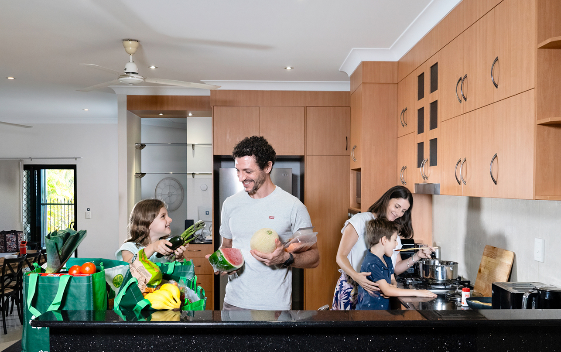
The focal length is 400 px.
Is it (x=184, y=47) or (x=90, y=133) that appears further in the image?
(x=90, y=133)

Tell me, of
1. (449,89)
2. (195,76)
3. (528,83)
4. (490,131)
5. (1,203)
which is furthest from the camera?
(1,203)

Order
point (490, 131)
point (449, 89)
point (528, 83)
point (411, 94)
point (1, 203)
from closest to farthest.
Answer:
point (528, 83) → point (490, 131) → point (449, 89) → point (411, 94) → point (1, 203)

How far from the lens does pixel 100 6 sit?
2346 millimetres

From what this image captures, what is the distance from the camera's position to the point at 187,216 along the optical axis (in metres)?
4.65

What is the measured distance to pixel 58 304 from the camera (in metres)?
1.12

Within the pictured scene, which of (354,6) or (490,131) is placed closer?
(490,131)

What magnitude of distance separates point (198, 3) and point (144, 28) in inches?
22.8

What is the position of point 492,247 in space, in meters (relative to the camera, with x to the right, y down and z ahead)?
(1.21, 0.41, 2.30)

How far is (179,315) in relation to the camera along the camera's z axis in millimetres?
1155

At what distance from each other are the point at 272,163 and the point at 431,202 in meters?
1.80

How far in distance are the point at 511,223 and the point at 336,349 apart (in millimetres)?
1483

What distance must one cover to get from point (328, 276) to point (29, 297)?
11.1 ft

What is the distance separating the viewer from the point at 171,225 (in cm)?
536

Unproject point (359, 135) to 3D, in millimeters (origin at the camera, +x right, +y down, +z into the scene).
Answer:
(644, -326, 3266)

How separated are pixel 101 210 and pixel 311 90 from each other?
14.1ft

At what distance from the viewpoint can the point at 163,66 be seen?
3.60 metres

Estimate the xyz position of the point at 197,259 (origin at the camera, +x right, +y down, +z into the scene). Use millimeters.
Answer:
(-905, 912, 4375)

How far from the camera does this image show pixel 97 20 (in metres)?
2.55

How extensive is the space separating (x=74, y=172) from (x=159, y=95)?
307 centimetres

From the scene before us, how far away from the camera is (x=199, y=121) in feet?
15.8

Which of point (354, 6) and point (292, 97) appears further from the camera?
point (292, 97)

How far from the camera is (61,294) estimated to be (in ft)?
3.63
